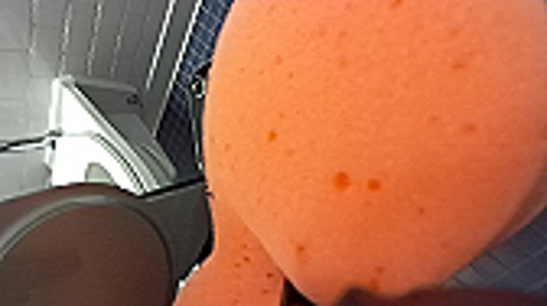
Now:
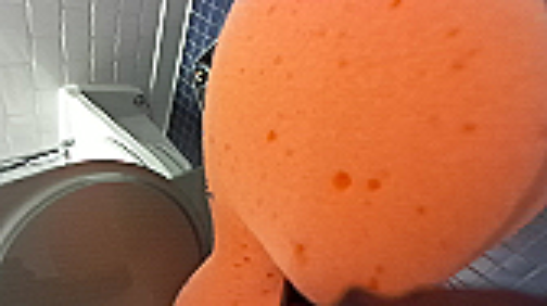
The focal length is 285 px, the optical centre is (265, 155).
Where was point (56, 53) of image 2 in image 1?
[57, 43]
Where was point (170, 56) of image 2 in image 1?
[170, 61]
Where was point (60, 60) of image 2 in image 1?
[59, 50]
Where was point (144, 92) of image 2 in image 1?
[139, 93]
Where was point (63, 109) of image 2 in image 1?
[56, 98]
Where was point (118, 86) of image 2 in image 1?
[114, 83]
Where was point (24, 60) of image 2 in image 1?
[22, 46]
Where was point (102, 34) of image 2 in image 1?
[105, 31]
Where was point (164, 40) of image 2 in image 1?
[165, 45]
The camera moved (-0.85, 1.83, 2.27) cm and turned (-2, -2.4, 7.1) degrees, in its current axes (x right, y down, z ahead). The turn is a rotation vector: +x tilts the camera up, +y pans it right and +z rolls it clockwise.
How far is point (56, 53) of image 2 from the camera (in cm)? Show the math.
In image 1: (57, 43)
Lens distortion: small
With the camera's turn undone = (57, 43) rotated by (2, 2.4, -7.1) degrees = (60, 61)
Parallax in y = 61 - 53 = 8 px, too small to triangulate
Estimated depth ≈ 83.5 cm
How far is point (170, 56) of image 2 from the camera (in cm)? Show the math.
In image 1: (170, 61)
Lens distortion: small
With the camera's turn undone = (170, 61) rotated by (2, 2.4, -7.1) degrees = (171, 63)
Parallax in y = 63 - 56 = 7 px, too small to triangulate
Estimated depth ≈ 107.4 cm
